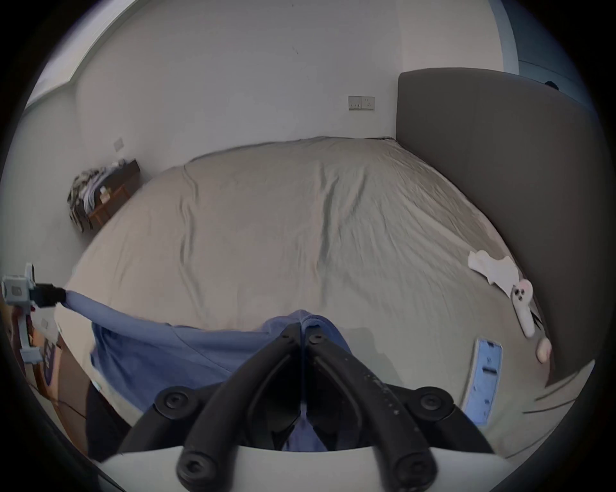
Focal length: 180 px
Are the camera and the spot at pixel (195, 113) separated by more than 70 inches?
Nope
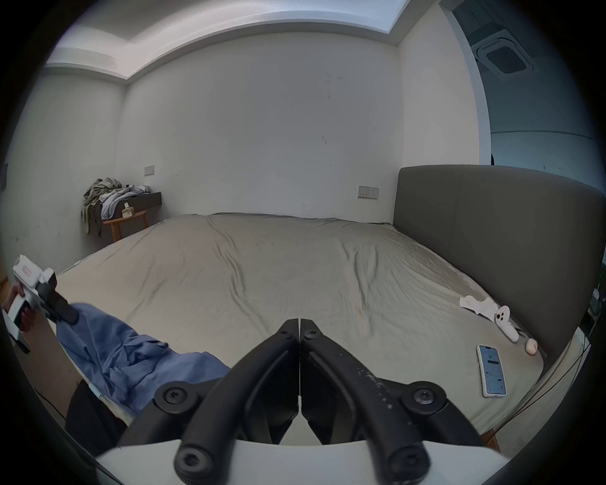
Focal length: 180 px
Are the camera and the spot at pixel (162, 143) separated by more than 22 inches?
Yep
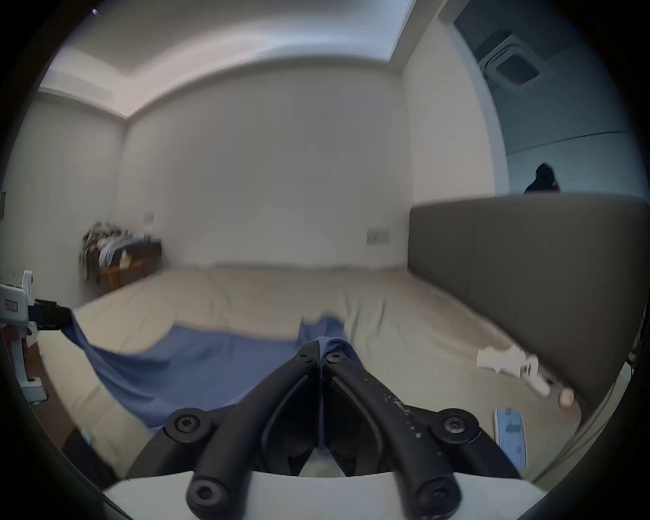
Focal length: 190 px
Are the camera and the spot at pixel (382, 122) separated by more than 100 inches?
Nope
